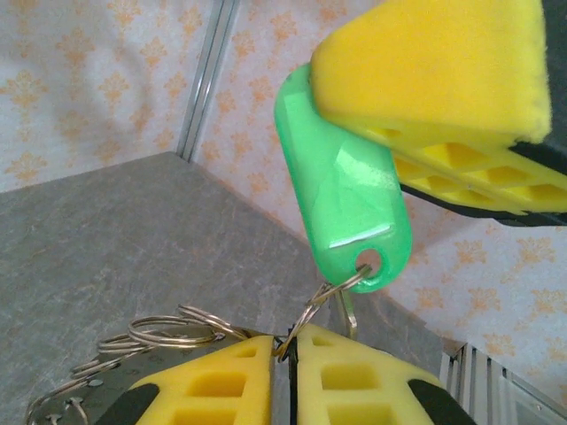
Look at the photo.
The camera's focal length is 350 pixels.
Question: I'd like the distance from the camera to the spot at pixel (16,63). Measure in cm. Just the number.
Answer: 44.8

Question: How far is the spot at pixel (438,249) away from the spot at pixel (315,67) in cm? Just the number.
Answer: 64.2

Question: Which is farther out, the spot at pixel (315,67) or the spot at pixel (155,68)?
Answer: spot at pixel (155,68)

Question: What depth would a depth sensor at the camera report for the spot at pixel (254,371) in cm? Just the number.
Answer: 6.8

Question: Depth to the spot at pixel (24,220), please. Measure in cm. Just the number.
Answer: 50.0

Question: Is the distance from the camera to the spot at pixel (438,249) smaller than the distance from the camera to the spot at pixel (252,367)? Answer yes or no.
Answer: No

